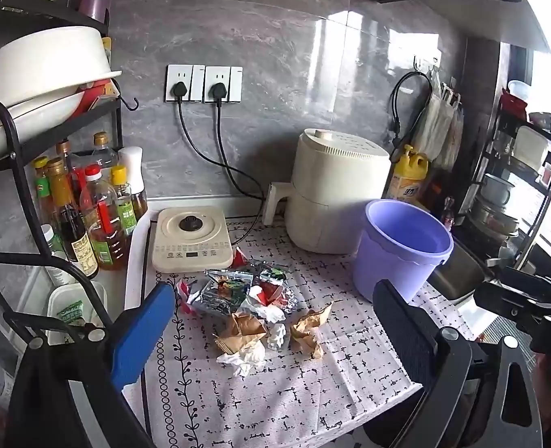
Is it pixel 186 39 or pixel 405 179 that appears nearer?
pixel 186 39

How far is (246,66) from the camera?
499 mm

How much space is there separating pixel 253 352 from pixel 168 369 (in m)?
0.136

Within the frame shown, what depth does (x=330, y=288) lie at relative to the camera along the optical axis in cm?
50.4

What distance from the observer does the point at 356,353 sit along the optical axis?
374 mm

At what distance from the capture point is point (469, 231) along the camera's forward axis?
2.287ft

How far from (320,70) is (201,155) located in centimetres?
37.6

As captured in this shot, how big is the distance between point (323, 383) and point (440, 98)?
87.7cm

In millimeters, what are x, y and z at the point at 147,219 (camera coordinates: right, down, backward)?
(-323, -8, -573)

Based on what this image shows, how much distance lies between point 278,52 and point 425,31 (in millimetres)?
552

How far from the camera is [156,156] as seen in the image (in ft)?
1.806

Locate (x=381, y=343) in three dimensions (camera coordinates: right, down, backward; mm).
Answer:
(194, 219, -392)

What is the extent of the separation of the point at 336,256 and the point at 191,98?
0.508 metres

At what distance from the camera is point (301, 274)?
527 millimetres

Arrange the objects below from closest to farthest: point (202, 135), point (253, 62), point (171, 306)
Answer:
1. point (171, 306)
2. point (253, 62)
3. point (202, 135)

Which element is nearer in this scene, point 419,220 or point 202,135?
point 419,220

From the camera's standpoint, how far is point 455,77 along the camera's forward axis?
0.662 meters

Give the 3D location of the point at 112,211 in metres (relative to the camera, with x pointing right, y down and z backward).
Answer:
(-0.311, -0.021, -0.405)

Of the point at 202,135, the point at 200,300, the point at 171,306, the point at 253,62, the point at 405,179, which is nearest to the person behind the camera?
the point at 171,306

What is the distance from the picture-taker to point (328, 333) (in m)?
0.406

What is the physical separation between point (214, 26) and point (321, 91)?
1.069ft

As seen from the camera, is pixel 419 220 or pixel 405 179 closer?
pixel 419 220

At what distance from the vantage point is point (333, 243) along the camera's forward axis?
1.860ft
